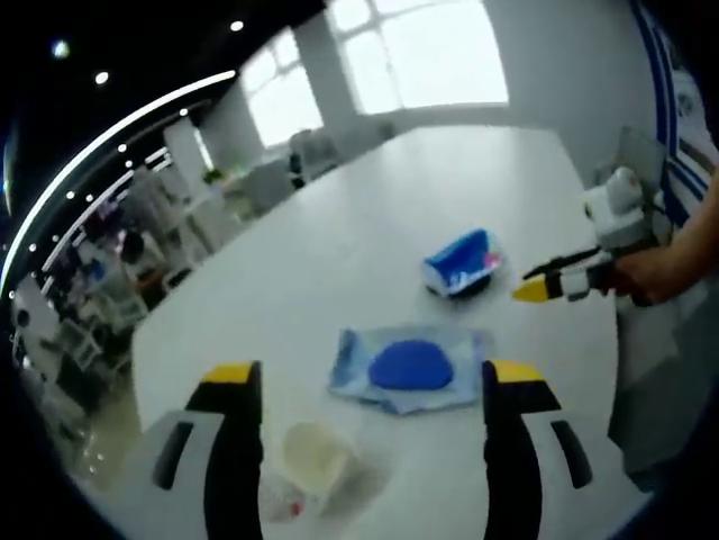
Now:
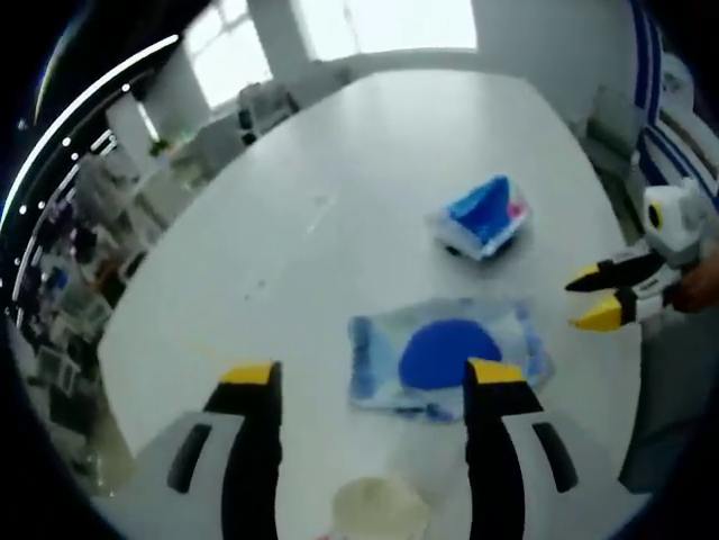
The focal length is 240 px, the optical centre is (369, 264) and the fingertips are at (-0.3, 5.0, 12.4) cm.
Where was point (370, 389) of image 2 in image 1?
[345, 380]
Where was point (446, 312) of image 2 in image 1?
[415, 334]
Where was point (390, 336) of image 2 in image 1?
[367, 347]
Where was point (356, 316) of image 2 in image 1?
[346, 329]
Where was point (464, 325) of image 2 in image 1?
[427, 346]
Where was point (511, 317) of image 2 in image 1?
[467, 344]
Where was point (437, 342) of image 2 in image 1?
[403, 356]
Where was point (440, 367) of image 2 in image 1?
[401, 374]
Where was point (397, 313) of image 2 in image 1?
[376, 331]
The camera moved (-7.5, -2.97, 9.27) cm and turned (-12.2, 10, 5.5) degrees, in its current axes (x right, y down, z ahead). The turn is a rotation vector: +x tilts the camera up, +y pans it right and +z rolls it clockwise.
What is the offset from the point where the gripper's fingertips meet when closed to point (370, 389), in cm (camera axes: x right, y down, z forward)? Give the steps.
Match in image 1: (345, 380)
Lens distortion: small
With the camera's turn undone = (345, 380) rotated by (12.2, -10, -5.5) degrees = (313, 328)
Shift in y = 328 - 389 = -61 px
Pixels from centre = 328 - 264 = 64 px
Depth = (focal length × move down - pixels from centre × move ahead) / shift = (240 × (-2.97) - 64 × 9.27) / (-61) = (-712.8 - 593.28) / (-61) = -1306.08 / (-61) = 21.4 cm
Right of the camera ≈ 0.1 cm
Down from the camera ≈ 12.2 cm
Offset = (right, down, depth) - fingertips = (0.1, 12.2, 21.4) - (-0.3, 5.0, 12.4) = (0.4, 7.2, 9.0) cm
Would the fingertips close on that exact spot? no
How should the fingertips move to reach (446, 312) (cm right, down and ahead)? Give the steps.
Match in image 1: (415, 334)
Lens distortion: small
With the camera's turn undone = (415, 334) rotated by (12.2, -10, -5.5) degrees = (375, 278)
Shift in x = 375 - 446 = -71 px
Pixels from centre = 375 - 369 = 6 px
Depth = (focal length × move right - pixels from centre × move ahead) / shift = (240 × (-7.5) - 6 × 9.27) / (-71) = (-1800 - 55.62) / (-71) = -1855.62 / (-71) = 26.1 cm
Right of the camera ≈ 8.9 cm
Down from the camera ≈ 5.5 cm
Offset = (right, down, depth) - fingertips = (8.9, 5.5, 26.1) - (-0.3, 5.0, 12.4) = (9.2, 0.5, 13.7) cm
Would the fingertips close on that exact spot? no
